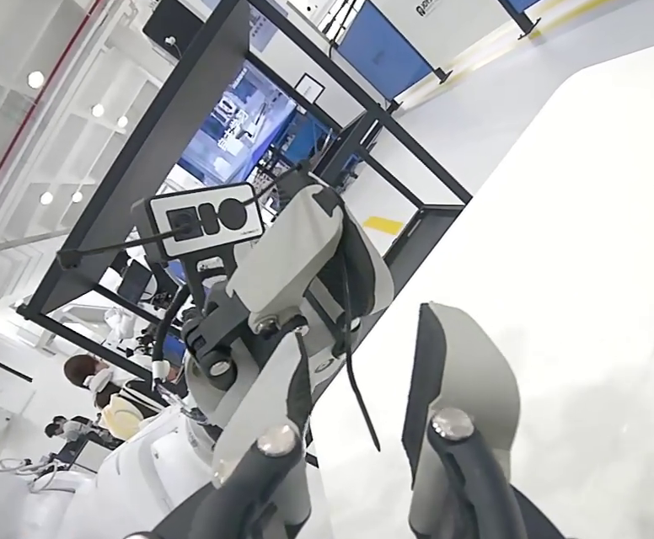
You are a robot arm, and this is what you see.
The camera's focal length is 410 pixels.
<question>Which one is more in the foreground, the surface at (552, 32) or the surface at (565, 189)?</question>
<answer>Pretty sure it's the surface at (565, 189).</answer>
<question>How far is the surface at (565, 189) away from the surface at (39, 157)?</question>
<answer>I get 5.05 m.</answer>
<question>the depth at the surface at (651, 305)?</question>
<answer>0.24 m from the camera.</answer>
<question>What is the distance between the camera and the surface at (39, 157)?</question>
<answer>I'd say 4.27 m.</answer>
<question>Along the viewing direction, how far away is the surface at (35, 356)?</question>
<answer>Somewhere near 4.37 m.</answer>
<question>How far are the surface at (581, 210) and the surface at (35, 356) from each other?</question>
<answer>~5.25 m</answer>
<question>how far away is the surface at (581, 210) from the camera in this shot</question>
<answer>About 0.35 m.</answer>
